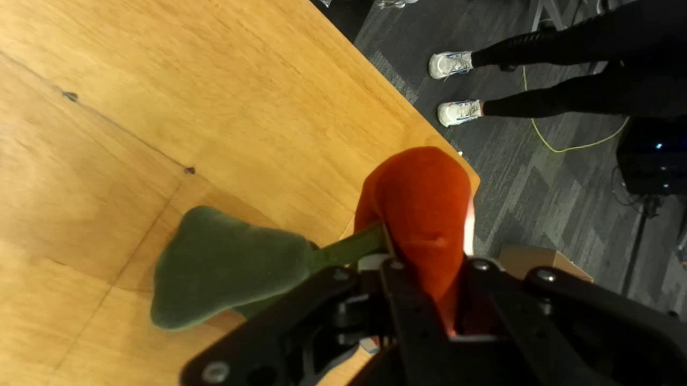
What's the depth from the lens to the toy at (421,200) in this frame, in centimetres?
Approximately 14.1 centimetres.

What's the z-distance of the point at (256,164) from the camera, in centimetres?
Approximately 25.5 centimetres.

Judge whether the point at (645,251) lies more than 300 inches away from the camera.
No.

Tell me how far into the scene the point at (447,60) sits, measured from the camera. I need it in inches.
Approximately 65.2 inches.

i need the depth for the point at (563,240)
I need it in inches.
Approximately 96.6 inches.

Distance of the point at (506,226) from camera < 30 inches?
No.

